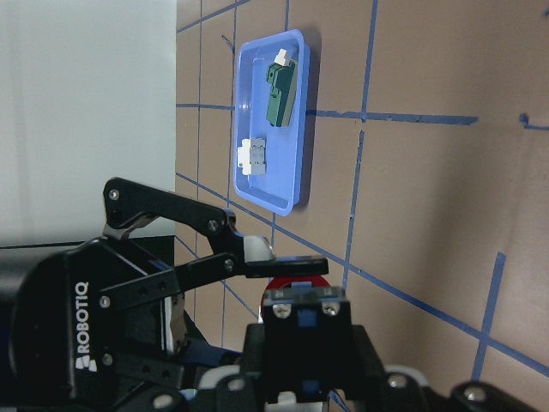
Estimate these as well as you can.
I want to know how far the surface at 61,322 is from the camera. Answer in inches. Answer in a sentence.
From the viewpoint of this photo, the surface at 61,322 is 6.9 in away.
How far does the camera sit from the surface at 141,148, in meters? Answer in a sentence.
From the lens, the surface at 141,148 is about 1.670 m away.
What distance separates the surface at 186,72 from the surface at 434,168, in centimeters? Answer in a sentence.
The segment joining the surface at 186,72 and the surface at 434,168 has a length of 98.4 cm.
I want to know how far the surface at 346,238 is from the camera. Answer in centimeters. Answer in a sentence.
The z-distance from the camera to the surface at 346,238 is 64.8 cm.
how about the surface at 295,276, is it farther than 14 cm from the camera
yes
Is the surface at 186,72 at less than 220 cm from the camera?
yes
